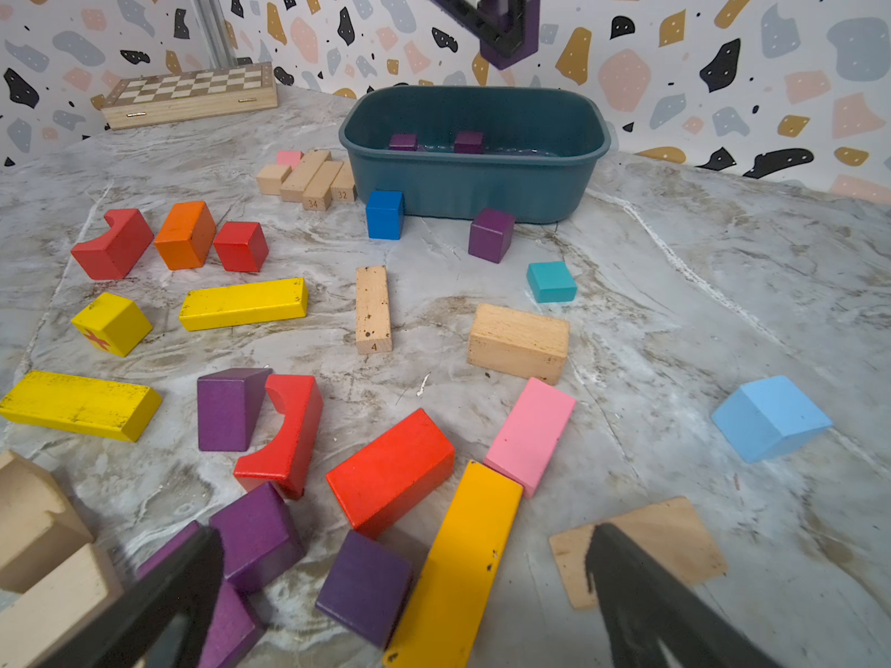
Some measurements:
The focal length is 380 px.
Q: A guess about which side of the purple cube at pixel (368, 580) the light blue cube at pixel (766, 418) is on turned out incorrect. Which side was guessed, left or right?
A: left
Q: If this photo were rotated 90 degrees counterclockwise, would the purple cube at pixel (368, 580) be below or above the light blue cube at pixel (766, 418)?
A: below
